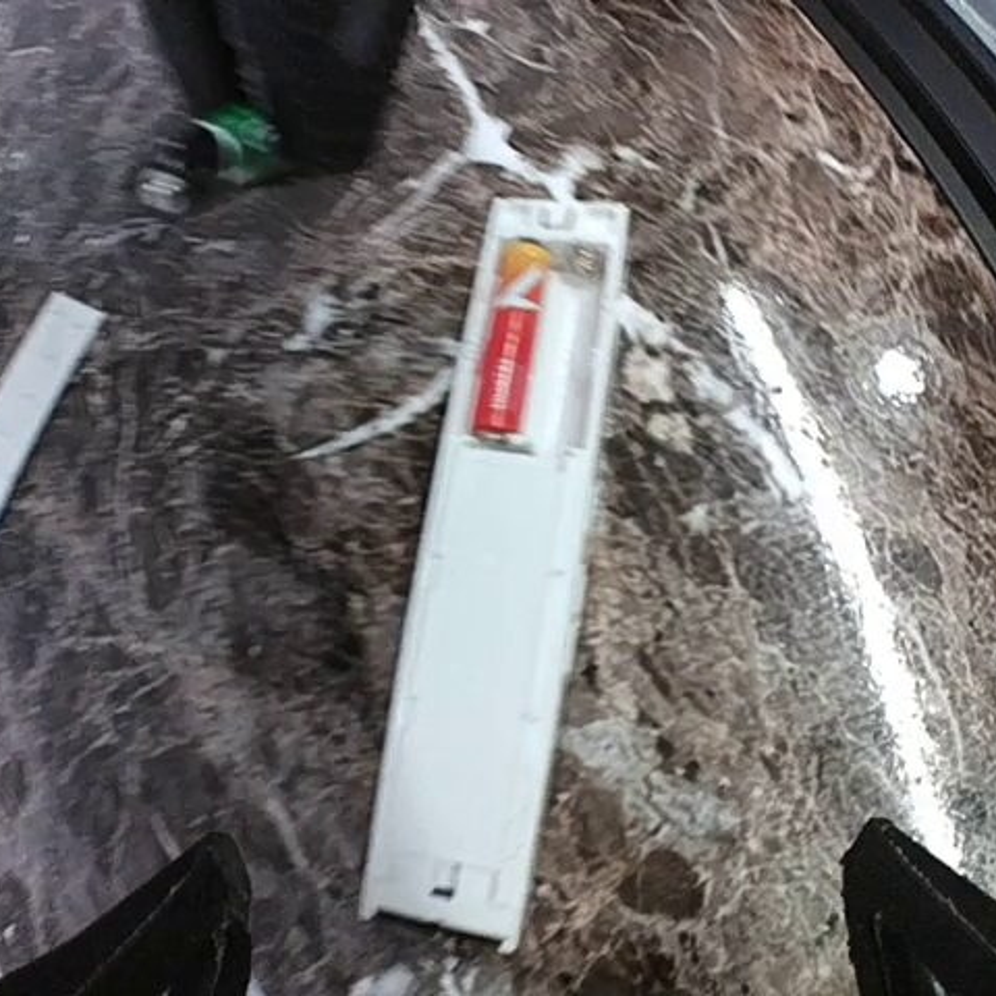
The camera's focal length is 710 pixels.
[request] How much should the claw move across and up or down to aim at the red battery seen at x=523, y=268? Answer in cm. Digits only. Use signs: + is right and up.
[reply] -0.5, 7.3
